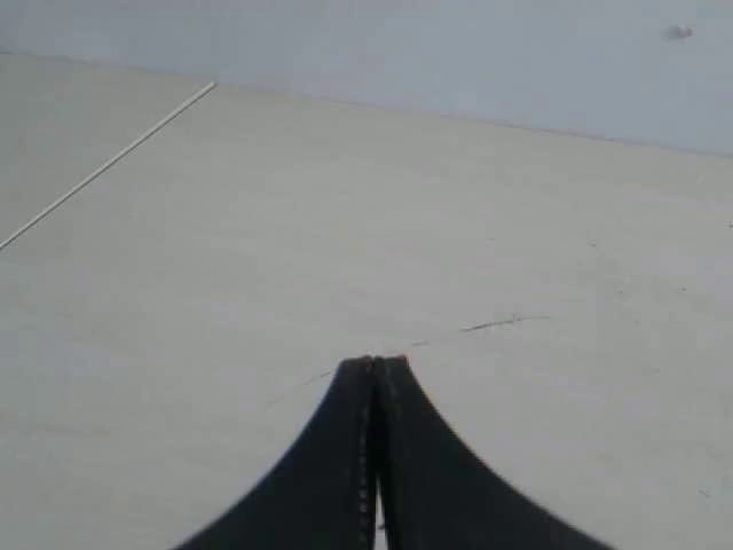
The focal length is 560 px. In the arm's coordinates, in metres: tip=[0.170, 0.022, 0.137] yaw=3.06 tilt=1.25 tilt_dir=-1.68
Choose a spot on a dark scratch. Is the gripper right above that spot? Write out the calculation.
Dark scratch: at (486, 325)
Going straight down, the gripper lands: below the image
Offset right in the image ~ 0.099 m
Offset up in the image ~ 0.192 m
Image right, in the arm's axes = (cos(yaw), sin(yaw)) = (cos(3.06), sin(3.06)) = (-0.997, 0.082)
Image up, in the arm's axes = (-sin(yaw), cos(yaw)) = (-0.082, -0.997)
Move = offset right * image right + offset up * image up = 0.099 * (-0.997, 0.082) + 0.192 * (-0.082, -0.997) = (-0.114, -0.183) m
Target = tip + move = (0.170, 0.022) + (-0.114, -0.183) = (0.056, -0.161) m
Length of the move = sqrt((-0.114)**2 + (-0.183)**2) = 0.216 m
Lined up (within 0.02 m)? 0.216 >= 0.02, so no
